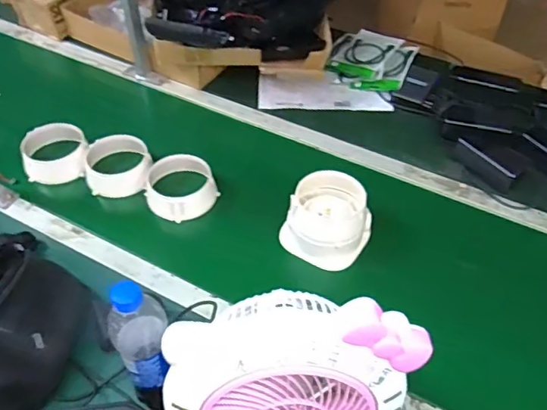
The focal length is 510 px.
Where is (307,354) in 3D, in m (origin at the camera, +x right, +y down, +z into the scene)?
(0.032, 0.143, 0.489)

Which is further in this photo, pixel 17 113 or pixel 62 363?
pixel 17 113

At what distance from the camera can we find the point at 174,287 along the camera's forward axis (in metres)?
0.795

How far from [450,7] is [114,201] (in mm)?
1661

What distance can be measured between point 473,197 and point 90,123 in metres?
0.789

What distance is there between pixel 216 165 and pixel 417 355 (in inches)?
26.26

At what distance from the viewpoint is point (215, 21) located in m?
1.062

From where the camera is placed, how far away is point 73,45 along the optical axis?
49.59 inches

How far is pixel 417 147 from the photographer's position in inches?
41.28

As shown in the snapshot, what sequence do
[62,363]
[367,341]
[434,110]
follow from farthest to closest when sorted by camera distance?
[434,110] > [62,363] > [367,341]

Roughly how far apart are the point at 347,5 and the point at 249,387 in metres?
2.289

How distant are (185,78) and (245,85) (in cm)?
13.5

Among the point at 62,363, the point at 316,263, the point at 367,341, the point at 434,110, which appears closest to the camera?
the point at 367,341

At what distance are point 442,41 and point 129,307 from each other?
5.043 feet

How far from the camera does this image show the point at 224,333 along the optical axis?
49.9 centimetres

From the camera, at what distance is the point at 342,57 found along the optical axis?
46.88 inches

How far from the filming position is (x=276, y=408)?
0.519 meters

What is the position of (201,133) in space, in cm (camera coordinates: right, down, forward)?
(-15.3, -15.1, 108.3)

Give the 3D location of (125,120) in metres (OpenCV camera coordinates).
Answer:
(-0.320, -0.182, 1.109)

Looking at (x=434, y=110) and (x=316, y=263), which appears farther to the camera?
(x=434, y=110)

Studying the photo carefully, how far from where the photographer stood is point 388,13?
2238 millimetres

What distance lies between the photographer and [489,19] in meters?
2.028

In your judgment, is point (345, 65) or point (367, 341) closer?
point (367, 341)
